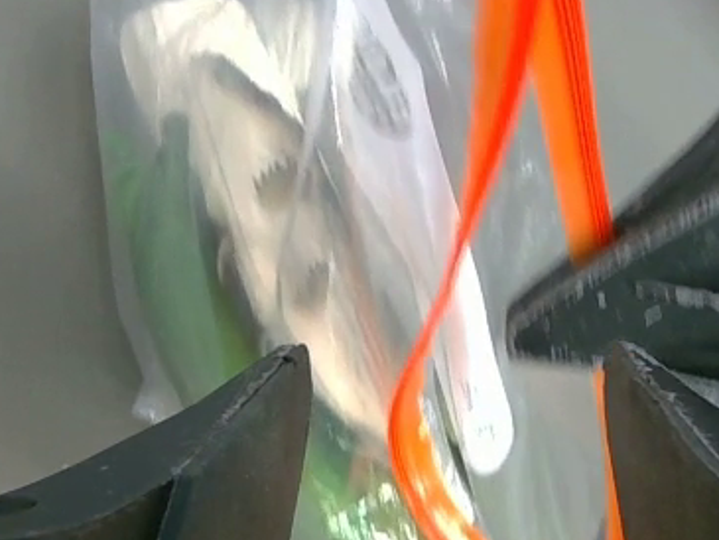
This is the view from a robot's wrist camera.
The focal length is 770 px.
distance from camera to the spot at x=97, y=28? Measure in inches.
12.9 inches.
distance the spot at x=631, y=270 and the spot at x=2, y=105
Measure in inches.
9.7 inches.
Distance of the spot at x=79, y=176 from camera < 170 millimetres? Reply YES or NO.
NO.
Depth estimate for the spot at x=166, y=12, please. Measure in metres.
0.343 metres.
